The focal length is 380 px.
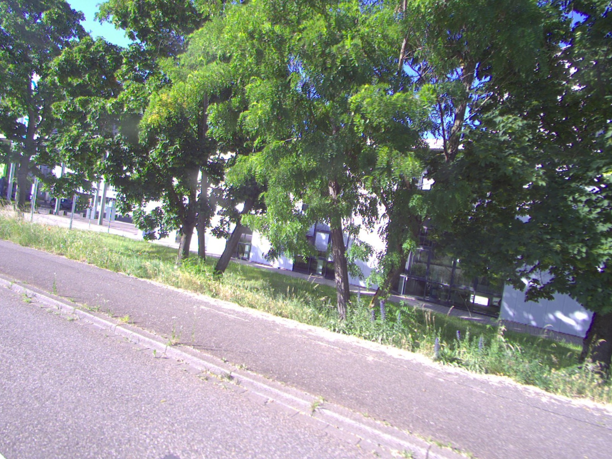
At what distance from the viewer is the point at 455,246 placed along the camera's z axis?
6.69 meters

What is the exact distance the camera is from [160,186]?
1160 cm

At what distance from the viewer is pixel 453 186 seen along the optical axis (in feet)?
19.5

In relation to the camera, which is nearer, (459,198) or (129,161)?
(459,198)

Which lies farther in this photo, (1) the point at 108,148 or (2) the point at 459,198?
(1) the point at 108,148

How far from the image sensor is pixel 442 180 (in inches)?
273

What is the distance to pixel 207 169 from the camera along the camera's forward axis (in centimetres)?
1081

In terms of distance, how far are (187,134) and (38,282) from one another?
4574 millimetres

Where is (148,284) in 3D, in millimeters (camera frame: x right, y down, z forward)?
(-3456, 1162, 8127)

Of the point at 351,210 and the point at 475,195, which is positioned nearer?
the point at 475,195

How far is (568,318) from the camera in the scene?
17.1m

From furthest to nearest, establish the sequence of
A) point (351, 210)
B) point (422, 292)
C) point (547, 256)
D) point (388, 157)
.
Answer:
point (422, 292) > point (351, 210) > point (547, 256) > point (388, 157)

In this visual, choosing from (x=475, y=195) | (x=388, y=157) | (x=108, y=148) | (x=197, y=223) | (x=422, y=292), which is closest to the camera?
(x=388, y=157)

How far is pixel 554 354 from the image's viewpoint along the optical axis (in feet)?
42.3

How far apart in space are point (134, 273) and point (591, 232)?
901 cm

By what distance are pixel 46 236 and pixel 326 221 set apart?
964cm

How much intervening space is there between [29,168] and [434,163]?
69.8 ft

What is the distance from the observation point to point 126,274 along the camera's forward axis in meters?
9.09

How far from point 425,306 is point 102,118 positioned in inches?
618

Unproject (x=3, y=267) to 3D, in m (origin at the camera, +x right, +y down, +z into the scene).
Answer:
(-6.32, 0.76, 7.69)

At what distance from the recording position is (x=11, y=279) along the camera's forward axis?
266 inches

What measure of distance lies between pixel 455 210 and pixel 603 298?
240 cm

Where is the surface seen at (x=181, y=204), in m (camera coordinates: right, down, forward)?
(-4.58, -0.90, 13.84)
